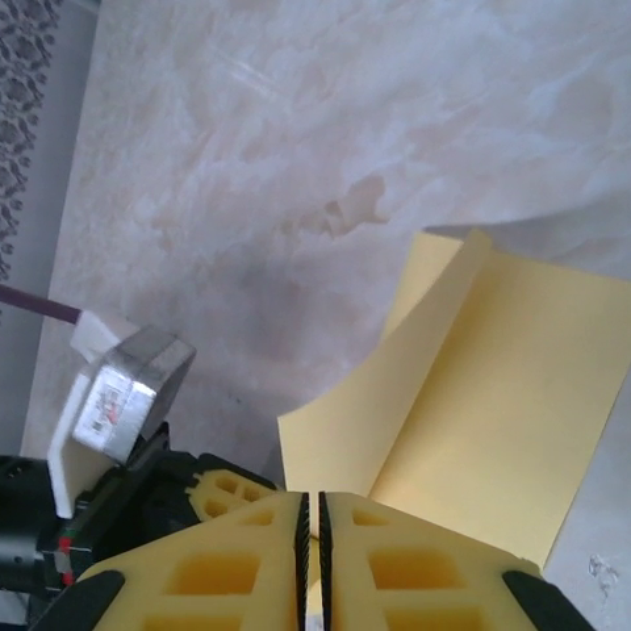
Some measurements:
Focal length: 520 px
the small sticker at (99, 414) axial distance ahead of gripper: 84 mm
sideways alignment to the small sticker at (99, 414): Left 77 mm
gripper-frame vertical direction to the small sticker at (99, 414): Down
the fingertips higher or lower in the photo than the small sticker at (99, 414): Lower
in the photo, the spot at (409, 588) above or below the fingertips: Below
